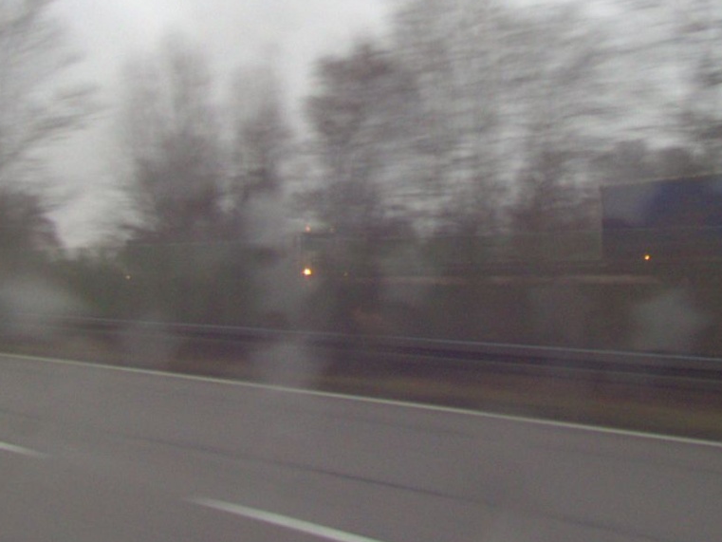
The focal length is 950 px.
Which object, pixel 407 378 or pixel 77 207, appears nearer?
pixel 407 378

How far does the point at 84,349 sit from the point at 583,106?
640 inches

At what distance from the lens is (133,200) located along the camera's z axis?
33034mm

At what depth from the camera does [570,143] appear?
28.9 metres

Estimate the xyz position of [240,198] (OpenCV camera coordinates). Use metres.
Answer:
(-4.69, -2.74, 36.65)

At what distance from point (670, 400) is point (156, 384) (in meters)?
6.26

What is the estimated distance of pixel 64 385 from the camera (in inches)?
466

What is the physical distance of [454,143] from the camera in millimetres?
30534

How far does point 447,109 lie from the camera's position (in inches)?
1167

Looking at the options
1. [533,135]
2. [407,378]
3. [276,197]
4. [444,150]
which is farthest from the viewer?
[276,197]

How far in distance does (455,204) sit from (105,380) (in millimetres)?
17101

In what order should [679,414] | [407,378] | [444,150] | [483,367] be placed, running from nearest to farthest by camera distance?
[679,414] → [483,367] → [407,378] → [444,150]

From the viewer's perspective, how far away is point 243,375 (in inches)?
483

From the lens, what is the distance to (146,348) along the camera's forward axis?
15.5 meters

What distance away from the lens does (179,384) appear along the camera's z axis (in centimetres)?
1183

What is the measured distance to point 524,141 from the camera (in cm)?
2969

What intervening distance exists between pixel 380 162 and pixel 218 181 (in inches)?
393

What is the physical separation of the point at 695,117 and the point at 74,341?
1474cm

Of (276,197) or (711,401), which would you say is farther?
(276,197)

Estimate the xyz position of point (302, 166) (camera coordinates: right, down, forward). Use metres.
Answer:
(-2.05, -3.51, 32.68)

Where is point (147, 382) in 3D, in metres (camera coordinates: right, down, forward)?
(-2.84, 1.43, 12.53)

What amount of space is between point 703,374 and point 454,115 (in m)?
21.8

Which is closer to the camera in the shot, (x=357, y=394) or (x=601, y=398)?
(x=601, y=398)
